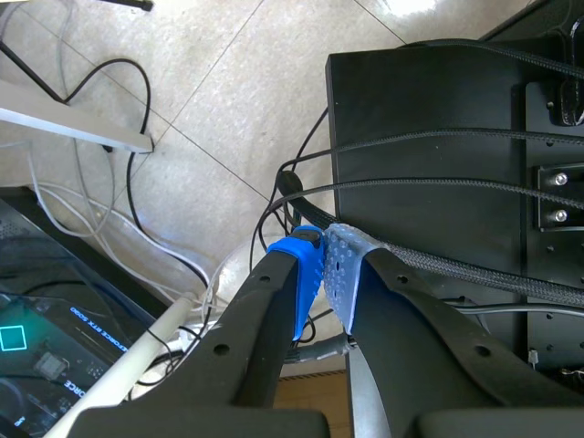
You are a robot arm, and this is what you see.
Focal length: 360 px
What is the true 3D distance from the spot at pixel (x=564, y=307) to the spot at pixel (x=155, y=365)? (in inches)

about 31.8 inches

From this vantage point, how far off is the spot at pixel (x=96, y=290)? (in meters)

about 0.737 meters

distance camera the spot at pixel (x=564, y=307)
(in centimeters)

about 29.7 centimeters

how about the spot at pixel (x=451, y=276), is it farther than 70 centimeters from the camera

no

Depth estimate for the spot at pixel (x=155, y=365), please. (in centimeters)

about 83.2 centimeters

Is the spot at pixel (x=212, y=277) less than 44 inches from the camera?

yes

